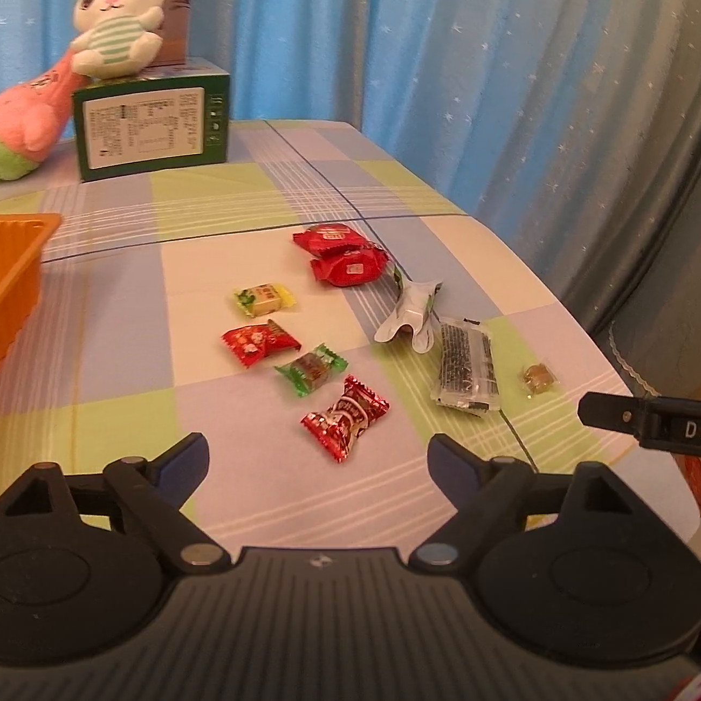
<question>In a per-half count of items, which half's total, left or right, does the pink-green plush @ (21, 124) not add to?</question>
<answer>right</answer>
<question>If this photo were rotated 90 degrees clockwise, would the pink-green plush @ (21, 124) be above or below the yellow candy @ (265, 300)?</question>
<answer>above</answer>
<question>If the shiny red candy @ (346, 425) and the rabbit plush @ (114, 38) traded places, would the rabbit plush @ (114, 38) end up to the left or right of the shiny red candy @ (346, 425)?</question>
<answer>right</answer>
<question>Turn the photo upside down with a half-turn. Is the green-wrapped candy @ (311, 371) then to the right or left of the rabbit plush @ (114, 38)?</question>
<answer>left</answer>
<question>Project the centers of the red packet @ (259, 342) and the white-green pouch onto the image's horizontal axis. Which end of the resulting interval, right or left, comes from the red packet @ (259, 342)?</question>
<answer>left</answer>
